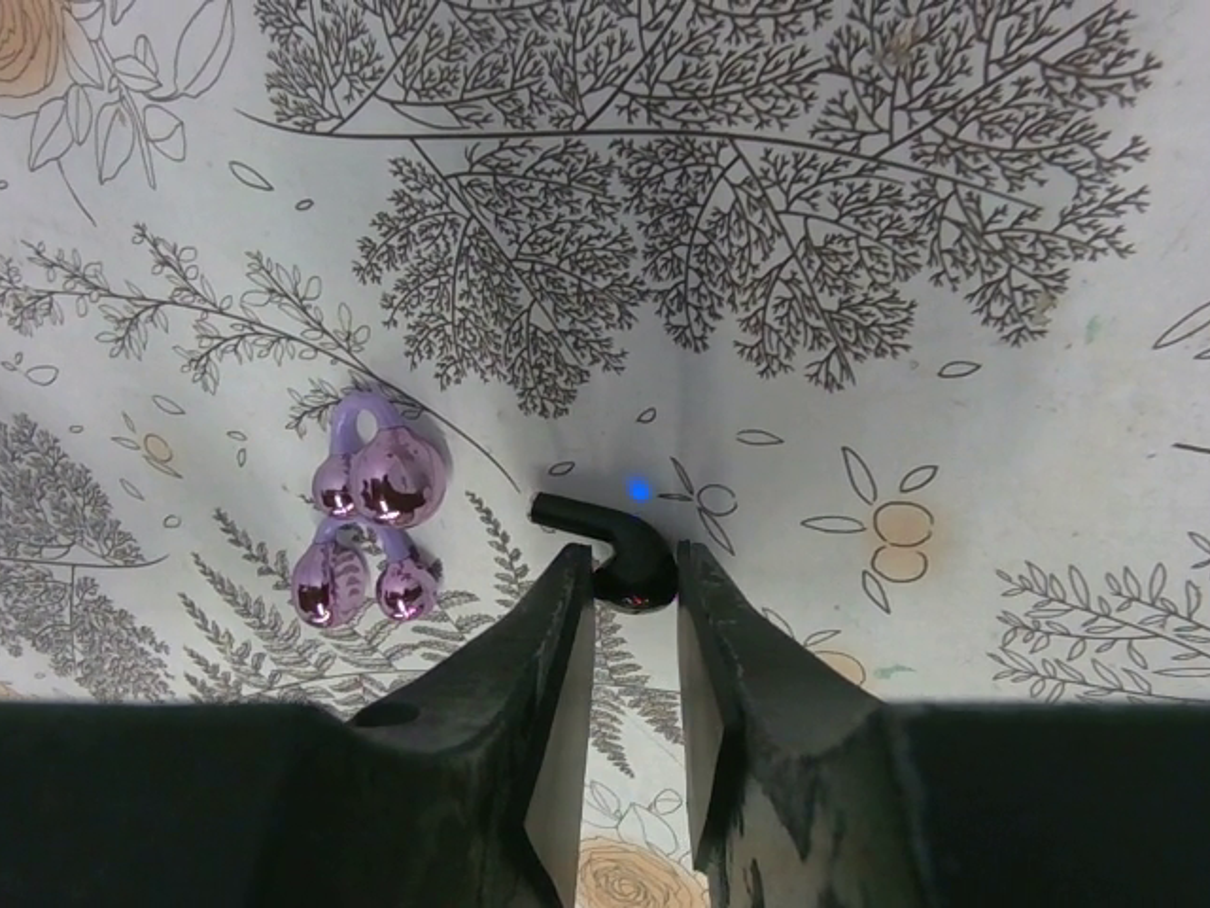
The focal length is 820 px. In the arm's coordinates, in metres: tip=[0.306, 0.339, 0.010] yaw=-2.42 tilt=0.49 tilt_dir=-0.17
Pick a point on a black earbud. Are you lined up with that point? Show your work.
Black earbud: at (636, 577)
Spot straight below the gripper: (638, 560)
Gap right in the image: about 0.000 m
Gap up in the image: about -0.004 m
Image right, in the arm's axes = (cos(yaw), sin(yaw)) = (cos(-2.42), sin(-2.42)) = (-0.751, -0.661)
Image up, in the arm's axes = (-sin(yaw), cos(yaw)) = (0.661, -0.751)
Move = gap right * image right + gap up * image up = 0.000 * (-0.751, -0.661) + (-0.004) * (0.661, -0.751) = (-0.003, 0.003) m
New position = tip + move = (0.306, 0.339) + (-0.003, 0.003) = (0.303, 0.342) m
Distance to move = sqrt((-0.003)^2 + 0.003^2) = 0.004 m
Lined up (within 0.02 m)? 0.004 < 0.02, so yes
